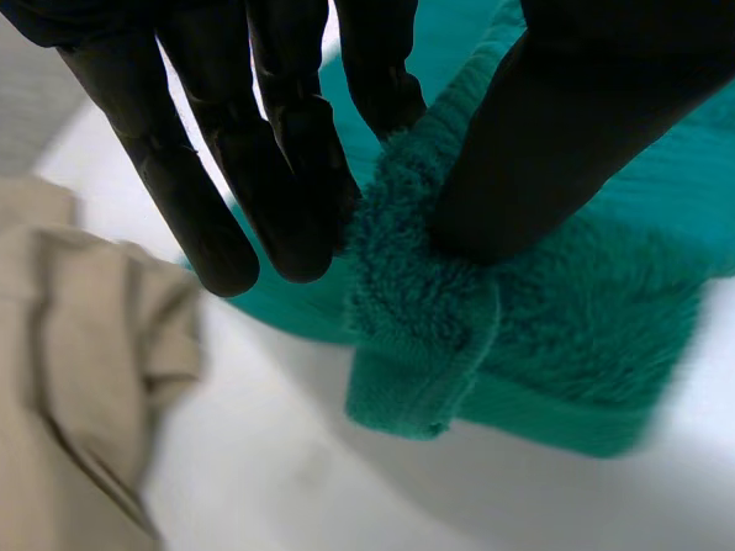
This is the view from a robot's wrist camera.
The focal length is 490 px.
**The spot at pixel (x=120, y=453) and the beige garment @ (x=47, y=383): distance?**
4.6 centimeters.

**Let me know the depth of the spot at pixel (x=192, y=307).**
23.6 centimeters.

